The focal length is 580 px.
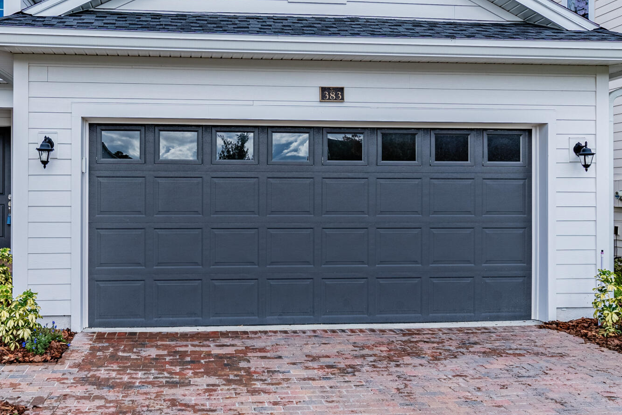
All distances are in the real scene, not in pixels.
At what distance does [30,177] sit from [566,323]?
20.9ft

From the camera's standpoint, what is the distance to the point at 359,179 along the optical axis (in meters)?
6.93

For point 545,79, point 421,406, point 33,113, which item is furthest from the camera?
point 545,79

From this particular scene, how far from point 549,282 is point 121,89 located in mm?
5467

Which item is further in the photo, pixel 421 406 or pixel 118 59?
pixel 118 59

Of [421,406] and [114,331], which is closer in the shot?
[421,406]

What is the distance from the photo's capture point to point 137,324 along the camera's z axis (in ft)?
21.1

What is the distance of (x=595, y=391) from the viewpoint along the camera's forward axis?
5196mm

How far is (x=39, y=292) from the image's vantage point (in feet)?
19.6

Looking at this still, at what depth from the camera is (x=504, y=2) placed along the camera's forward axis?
770 cm

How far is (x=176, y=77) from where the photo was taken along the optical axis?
630 centimetres

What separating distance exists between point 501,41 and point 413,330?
11.1ft

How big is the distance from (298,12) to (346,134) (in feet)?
5.66

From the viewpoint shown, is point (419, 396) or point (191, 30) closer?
point (419, 396)

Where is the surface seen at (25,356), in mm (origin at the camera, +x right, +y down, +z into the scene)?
(-2739, 1416, 5247)

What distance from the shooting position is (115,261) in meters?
6.35

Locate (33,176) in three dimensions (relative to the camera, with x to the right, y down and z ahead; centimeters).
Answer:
(-304, -35, 594)

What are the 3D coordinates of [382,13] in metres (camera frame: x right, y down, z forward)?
(0.85, -2.50, 7.50)

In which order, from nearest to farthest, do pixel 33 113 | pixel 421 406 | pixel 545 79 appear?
pixel 421 406
pixel 33 113
pixel 545 79

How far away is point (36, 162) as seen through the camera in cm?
594

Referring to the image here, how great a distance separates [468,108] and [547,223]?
1659mm

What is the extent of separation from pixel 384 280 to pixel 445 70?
8.39 ft

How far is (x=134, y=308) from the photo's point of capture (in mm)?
6428
